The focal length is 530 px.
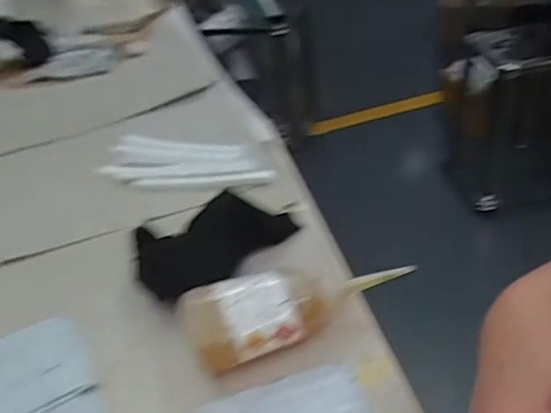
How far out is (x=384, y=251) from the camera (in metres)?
1.66

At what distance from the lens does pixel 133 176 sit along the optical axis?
0.63 m

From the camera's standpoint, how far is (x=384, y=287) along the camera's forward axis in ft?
5.58

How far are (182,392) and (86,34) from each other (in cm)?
76.9

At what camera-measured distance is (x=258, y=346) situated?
0.38 metres

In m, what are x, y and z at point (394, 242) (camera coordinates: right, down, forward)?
(0.384, 0.118, 1.627)

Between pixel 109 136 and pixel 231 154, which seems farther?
pixel 109 136

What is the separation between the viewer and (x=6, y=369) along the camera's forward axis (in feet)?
1.46

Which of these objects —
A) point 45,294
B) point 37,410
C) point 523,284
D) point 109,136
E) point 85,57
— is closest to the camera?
point 523,284

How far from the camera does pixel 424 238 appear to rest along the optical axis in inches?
63.11

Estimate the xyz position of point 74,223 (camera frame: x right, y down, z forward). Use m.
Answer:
(-0.213, 0.024, 0.626)

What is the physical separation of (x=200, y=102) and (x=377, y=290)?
1.16 metres

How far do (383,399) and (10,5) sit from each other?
1.07 metres

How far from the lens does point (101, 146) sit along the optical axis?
2.268 ft

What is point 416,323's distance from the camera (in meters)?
1.75

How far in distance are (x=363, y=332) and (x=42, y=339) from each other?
0.861 ft

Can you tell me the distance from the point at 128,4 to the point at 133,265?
0.66 meters

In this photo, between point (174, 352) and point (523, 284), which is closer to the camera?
point (523, 284)

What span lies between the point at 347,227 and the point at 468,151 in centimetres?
51.9

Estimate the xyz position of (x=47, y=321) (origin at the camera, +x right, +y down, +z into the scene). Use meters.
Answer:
(-0.185, 0.100, 0.469)

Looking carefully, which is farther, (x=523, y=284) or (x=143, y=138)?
(x=143, y=138)

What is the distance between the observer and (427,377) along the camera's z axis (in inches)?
70.98

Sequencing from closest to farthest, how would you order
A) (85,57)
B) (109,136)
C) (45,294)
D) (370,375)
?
(370,375)
(45,294)
(109,136)
(85,57)
